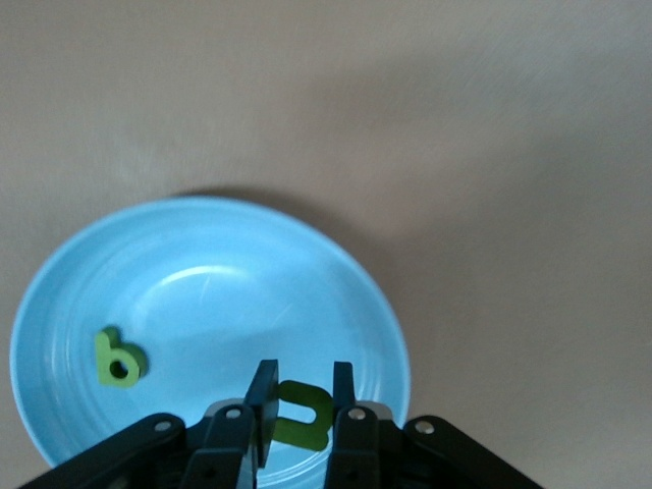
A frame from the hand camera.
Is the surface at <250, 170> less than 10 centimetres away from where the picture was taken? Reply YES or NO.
NO

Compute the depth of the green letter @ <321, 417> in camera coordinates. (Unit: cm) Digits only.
16.2

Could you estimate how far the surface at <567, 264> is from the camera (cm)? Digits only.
21.4

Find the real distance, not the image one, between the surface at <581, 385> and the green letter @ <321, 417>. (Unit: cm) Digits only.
17.2

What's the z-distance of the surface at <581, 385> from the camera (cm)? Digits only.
23.5

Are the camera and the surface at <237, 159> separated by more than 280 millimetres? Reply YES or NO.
NO

